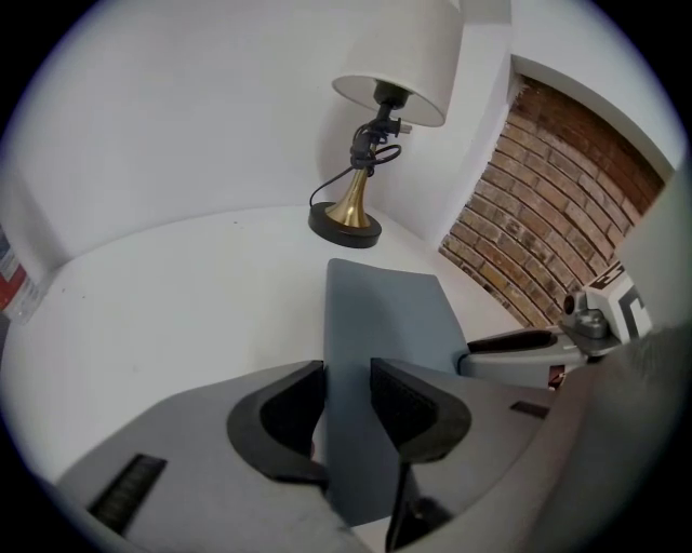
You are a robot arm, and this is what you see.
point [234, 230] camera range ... 20.3 cm.
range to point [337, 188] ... 35.3 cm.
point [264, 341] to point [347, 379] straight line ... 7.0 cm.
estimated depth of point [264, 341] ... 11.3 cm.
